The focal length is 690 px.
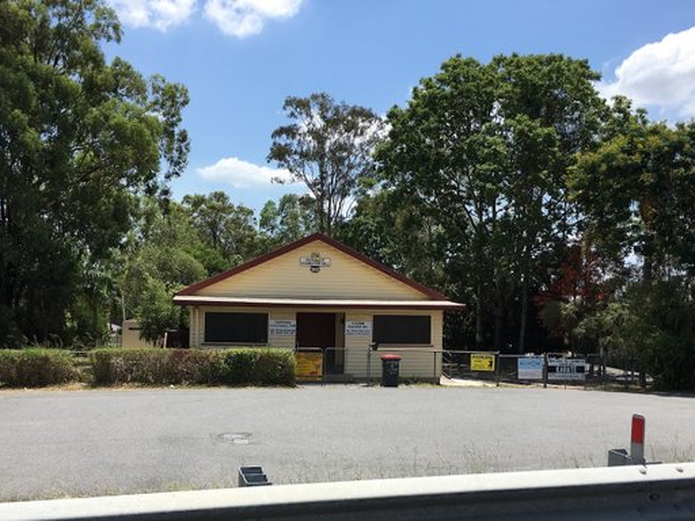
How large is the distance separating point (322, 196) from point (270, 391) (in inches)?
1360

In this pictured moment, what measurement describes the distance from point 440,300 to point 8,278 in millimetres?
16496

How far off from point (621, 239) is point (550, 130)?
329 inches

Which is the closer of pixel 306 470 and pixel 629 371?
pixel 306 470

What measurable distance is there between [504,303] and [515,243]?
14.7 ft

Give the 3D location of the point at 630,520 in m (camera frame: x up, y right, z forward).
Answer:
(-1.29, 1.40, 3.45)

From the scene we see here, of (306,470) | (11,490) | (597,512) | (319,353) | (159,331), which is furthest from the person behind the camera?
(159,331)

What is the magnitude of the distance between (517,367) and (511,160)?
12.3 metres

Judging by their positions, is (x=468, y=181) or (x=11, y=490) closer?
(x=11, y=490)

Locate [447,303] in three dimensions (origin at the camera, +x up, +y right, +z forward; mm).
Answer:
(-1586, 3698, 25757)

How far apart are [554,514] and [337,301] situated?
21670 millimetres

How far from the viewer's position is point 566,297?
35.3 metres

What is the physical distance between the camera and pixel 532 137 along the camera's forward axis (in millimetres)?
31953

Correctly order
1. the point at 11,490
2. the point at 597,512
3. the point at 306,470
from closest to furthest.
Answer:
1. the point at 597,512
2. the point at 11,490
3. the point at 306,470

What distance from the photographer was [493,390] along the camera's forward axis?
790 inches

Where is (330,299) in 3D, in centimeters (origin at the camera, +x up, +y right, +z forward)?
(-143, -63, 2554)

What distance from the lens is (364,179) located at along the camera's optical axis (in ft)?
139

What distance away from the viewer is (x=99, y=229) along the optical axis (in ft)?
87.6

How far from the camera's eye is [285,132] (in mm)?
48930

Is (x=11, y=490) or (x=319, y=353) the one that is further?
(x=319, y=353)

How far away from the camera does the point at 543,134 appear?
1256 inches

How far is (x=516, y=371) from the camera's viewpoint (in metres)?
24.1

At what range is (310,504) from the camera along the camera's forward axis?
10.2 feet
